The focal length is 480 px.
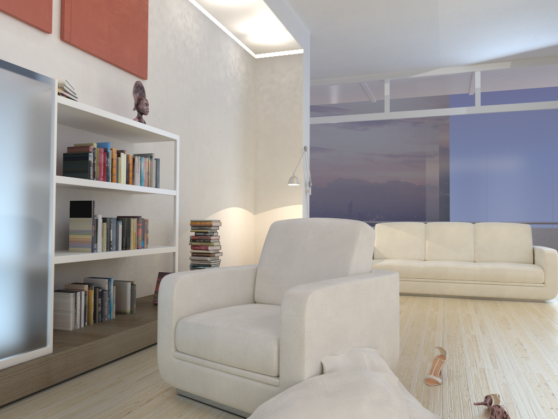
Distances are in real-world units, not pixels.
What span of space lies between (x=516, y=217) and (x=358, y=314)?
22.9 feet

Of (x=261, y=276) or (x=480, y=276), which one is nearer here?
(x=261, y=276)

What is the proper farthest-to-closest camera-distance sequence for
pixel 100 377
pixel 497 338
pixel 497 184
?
pixel 497 184 → pixel 497 338 → pixel 100 377

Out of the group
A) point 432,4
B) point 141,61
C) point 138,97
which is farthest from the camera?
point 432,4

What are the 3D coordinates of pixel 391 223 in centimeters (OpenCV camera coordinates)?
(148, 18, 634)

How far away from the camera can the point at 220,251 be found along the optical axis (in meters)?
5.81

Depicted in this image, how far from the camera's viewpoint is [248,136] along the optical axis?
6.64m

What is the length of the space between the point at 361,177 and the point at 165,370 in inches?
488

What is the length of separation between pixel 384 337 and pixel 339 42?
19.5ft

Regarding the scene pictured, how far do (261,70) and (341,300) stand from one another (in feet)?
17.7

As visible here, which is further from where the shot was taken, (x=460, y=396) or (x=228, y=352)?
(x=460, y=396)

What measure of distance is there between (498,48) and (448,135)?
5.22ft

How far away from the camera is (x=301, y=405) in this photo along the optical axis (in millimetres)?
1694

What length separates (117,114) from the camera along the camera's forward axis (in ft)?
13.1

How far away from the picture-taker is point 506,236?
5.81 metres

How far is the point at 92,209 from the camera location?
10.4 feet

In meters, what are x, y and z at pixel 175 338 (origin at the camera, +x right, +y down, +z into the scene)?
(-0.50, 0.62, 2.33)

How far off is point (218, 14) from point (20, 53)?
9.67 ft

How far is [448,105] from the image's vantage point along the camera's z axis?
15994 millimetres

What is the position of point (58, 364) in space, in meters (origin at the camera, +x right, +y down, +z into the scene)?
(-1.12, 0.79, 2.45)

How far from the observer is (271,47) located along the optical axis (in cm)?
662

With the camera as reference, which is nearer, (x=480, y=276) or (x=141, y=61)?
(x=141, y=61)

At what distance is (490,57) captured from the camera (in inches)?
313
